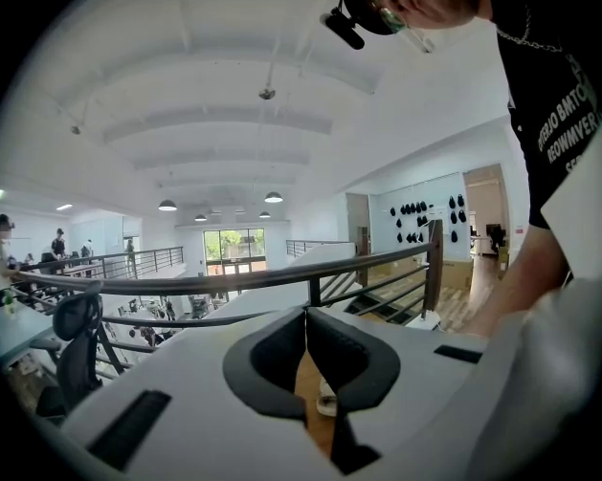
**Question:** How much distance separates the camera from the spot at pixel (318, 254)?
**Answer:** 239.5 cm.

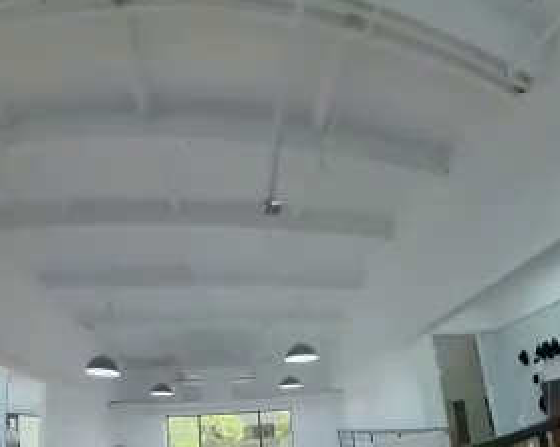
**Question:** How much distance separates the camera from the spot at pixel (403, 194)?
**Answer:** 354.0 cm.

